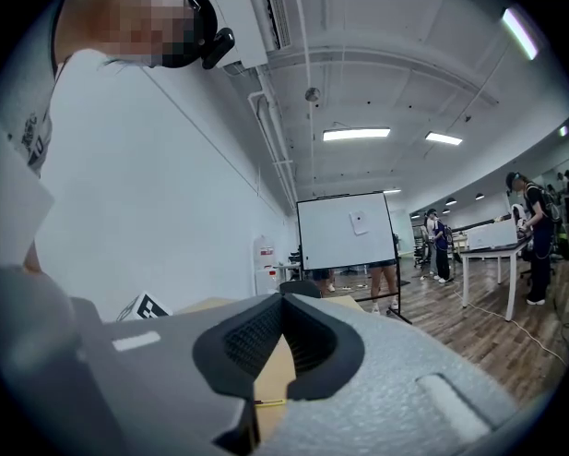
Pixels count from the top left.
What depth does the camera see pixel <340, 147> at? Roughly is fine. ~3.09 m
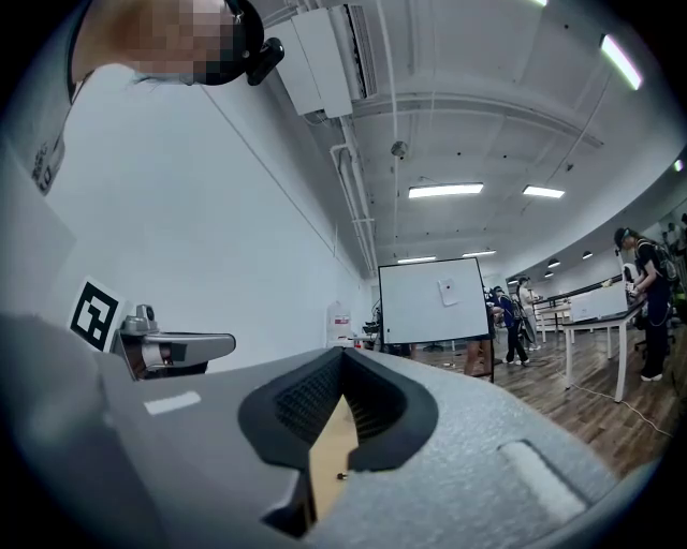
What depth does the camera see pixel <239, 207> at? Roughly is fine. ~0.78 m
